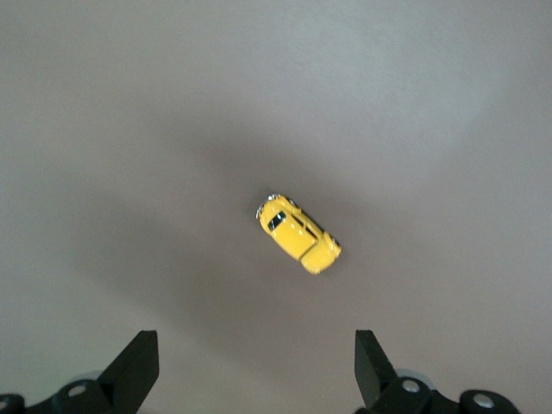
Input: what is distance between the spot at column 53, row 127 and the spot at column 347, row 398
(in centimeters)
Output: roughly 53.3 cm
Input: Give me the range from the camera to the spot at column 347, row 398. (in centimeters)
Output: roughly 48.1 cm
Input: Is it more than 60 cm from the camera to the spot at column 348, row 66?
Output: no
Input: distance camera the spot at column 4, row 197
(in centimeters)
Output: roughly 44.1 cm
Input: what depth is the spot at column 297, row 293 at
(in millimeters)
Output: roughly 435 mm
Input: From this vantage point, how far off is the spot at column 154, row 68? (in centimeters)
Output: roughly 36.7 cm
